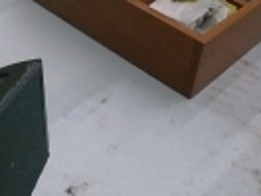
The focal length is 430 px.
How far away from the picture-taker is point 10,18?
0.36 m

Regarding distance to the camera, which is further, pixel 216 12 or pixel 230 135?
pixel 216 12

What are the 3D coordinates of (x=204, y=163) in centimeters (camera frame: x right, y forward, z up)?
(4.6, 26.8, -4.0)

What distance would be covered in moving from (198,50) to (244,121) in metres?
0.06

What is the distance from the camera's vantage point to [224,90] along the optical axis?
0.32 metres

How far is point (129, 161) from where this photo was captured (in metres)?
0.26

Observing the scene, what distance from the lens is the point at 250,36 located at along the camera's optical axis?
33.8 cm

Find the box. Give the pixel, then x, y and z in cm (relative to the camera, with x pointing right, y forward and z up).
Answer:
[123,18], at (-0.5, 31.1, 5.8)

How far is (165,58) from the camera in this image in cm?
30.2

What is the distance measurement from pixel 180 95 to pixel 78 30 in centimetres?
10.7

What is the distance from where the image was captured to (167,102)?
0.30 m

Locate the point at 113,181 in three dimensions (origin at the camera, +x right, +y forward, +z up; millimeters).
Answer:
(-10, 253, -48)

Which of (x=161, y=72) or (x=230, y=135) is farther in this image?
(x=161, y=72)

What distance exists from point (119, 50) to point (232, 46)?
0.09 metres

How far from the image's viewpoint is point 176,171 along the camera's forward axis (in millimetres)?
262

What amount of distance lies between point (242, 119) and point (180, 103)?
44mm

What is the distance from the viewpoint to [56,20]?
364 millimetres
